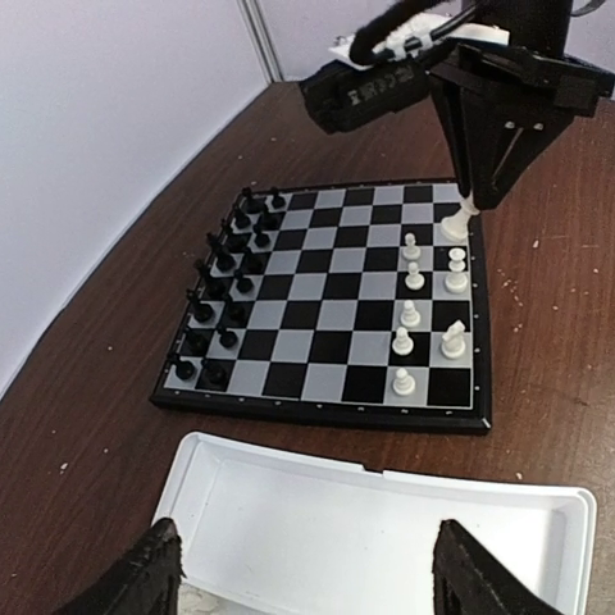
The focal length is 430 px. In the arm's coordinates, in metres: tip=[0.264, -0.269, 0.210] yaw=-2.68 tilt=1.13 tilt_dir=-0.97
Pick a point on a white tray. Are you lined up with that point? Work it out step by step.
White tray: at (287, 532)
Spot straight below the gripper: (390, 587)
Offset right in the image ≈ -0.069 m
Offset up in the image ≈ 0.042 m
Image right, in the arm's axes = (cos(yaw), sin(yaw)) = (cos(-2.68), sin(-2.68)) = (-0.895, -0.445)
Image up, in the arm's axes = (-sin(yaw), cos(yaw)) = (0.445, -0.895)
Move = offset right × image right + offset up × image up = -0.069 × (-0.895, -0.445) + 0.042 × (0.445, -0.895) = (0.080, -0.007) m
Goal = tip + move = (0.264, -0.269) + (0.080, -0.007) = (0.344, -0.276) m
Length of the move = √(0.080² + (-0.007)²) = 0.080 m
Lined up (within 0.02 m)? 0.080 ≥ 0.02, so no
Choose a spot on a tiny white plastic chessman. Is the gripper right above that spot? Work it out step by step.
Tiny white plastic chessman: at (401, 345)
Spot straight below the gripper: (390, 587)
Offset right in the image ≈ 0.025 m
Offset up in the image ≈ 0.172 m
Image right, in the arm's axes = (cos(yaw), sin(yaw)) = (cos(-2.68), sin(-2.68)) = (-0.895, -0.445)
Image up, in the arm's axes = (-sin(yaw), cos(yaw)) = (0.445, -0.895)
Move = offset right × image right + offset up × image up = 0.025 × (-0.895, -0.445) + 0.172 × (0.445, -0.895) = (0.054, -0.165) m
Goal = tip + move = (0.264, -0.269) + (0.054, -0.165) = (0.318, -0.434) m
Length of the move = √(0.054² + (-0.165)²) = 0.174 m
Lined up (within 0.02 m)? 0.174 ≥ 0.02, so no
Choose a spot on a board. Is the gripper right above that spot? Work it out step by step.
Board: at (313, 359)
Spot straight below the gripper: (390, 587)
Offset right in the image ≈ -0.046 m
Offset up in the image ≈ 0.175 m
Image right, in the arm's axes = (cos(yaw), sin(yaw)) = (cos(-2.68), sin(-2.68)) = (-0.895, -0.445)
Image up, in the arm's axes = (-sin(yaw), cos(yaw)) = (0.445, -0.895)
Move = offset right × image right + offset up × image up = -0.046 × (-0.895, -0.445) + 0.175 × (0.445, -0.895) = (0.119, -0.136) m
Goal = tip + move = (0.264, -0.269) + (0.119, -0.136) = (0.383, -0.405) m
Length of the move = √(0.119² + (-0.136)²) = 0.181 m
Lined up (within 0.02 m)? 0.181 ≥ 0.02, so no
